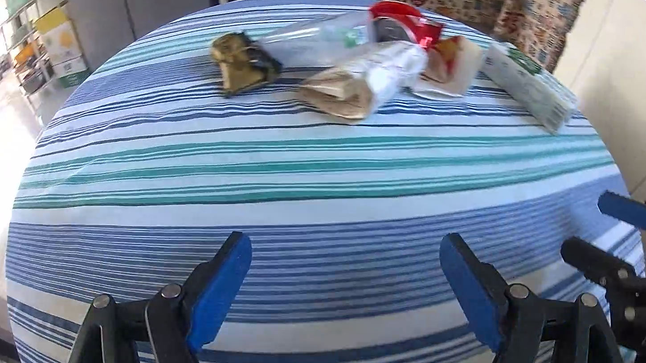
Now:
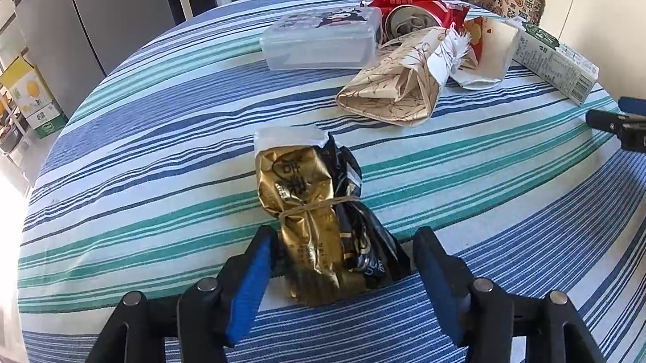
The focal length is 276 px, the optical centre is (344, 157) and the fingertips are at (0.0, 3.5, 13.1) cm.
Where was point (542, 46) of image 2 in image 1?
[521, 72]
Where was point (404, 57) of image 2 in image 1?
[354, 65]
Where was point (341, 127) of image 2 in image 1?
[295, 108]
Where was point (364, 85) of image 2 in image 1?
[320, 81]
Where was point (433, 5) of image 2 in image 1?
[408, 19]
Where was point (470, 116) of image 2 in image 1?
[419, 119]
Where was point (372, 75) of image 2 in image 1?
[330, 74]
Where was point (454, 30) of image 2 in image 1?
[419, 47]
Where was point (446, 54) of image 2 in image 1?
[394, 67]
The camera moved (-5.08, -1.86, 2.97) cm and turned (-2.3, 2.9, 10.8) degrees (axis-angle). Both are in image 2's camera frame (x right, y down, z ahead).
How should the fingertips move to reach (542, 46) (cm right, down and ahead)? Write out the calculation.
Same point in image 1: (521, 72)
Lens distortion: too large to triangulate
Estimated depth ≈ 20.9 cm
Right of the camera ≈ 20.1 cm
Down from the camera ≈ -11.2 cm
From the fingertips = (right, down, depth) - fingertips = (20.1, -11.2, 20.9) - (0.0, 3.5, 13.1) = (20.1, -14.7, 7.8) cm
Would the fingertips close on that exact spot? no
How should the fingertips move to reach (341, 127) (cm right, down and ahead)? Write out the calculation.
Same point in image 1: (295, 108)
Lens distortion: small
Corrected for the turn = (295, 108) rotated by (2.3, -2.9, -10.8) degrees = (271, 108)
Shift in x = 271 - 341 = -70 px
Pixels from centre = 271 - 344 = -73 px
Depth = (focal length · move right - pixels from centre · move ahead) / shift = (276 · (-5.08) - (-73) · 2.97) / (-70) = (-1402.08 - (-216.81)) / (-70) = -1185.27 / (-70) = 16.9 cm
Right of the camera = (x - centre x) · depth / focal length = (341 - 344) · 16.9 / 276 = -0.2 cm
Down from the camera = (y - centre y) · depth / focal length = (127 - 157) · 16.9 / 276 = -1.8 cm
From the fingertips = (right, down, depth) - fingertips = (-0.2, -1.8, 16.9) - (0.0, 3.5, 13.1) = (-0.2, -5.3, 3.8) cm
Would the fingertips close on that exact spot? no
